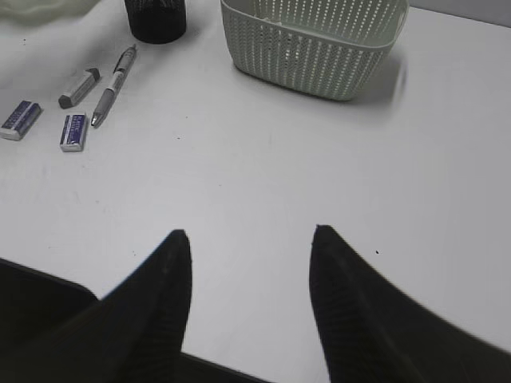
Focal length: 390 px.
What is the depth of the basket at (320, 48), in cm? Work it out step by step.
True size ≈ 18.7 cm
Opposite edges: (229, 50), (390, 50)
Size in pixels = 390 - 229 = 161 px
Depth = focal length * true size / size in pixels = 390 * 18.7 / 161 = 45.3 cm
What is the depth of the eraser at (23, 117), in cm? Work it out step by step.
True size ≈ 5.1 cm
Opposite edges: (6, 138), (35, 103)
Size in pixels = sqrt((35 - 6)^2 + (138 - 103)^2) = 45 px
Depth = focal length * true size / size in pixels = 390 * 5.1 / 45 = 44.2 cm
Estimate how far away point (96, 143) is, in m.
0.428
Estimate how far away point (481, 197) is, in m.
0.412
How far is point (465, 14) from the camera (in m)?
0.610
